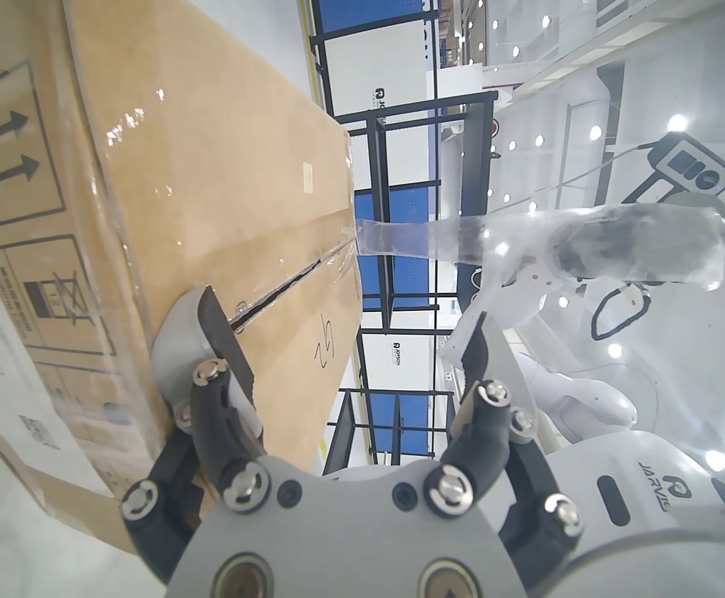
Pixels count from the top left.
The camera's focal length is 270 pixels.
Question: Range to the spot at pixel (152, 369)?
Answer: 0.08 m

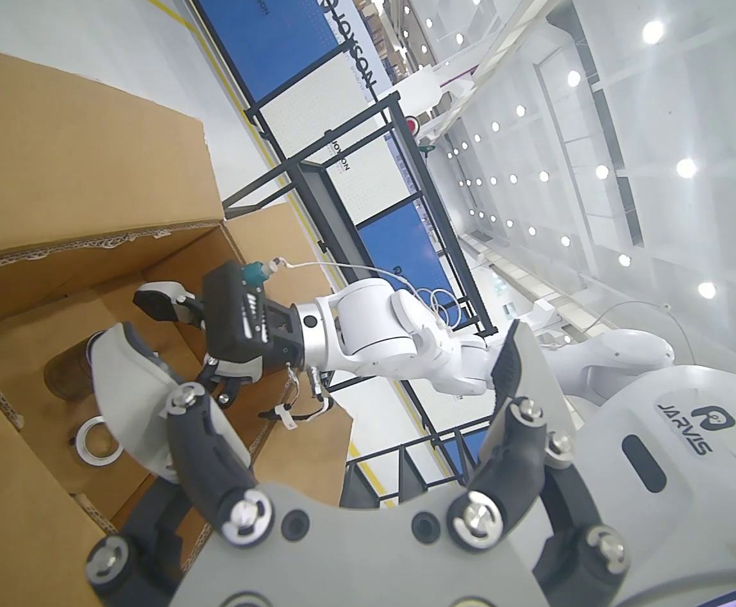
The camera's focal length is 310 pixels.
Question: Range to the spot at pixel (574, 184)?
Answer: 4.98 m

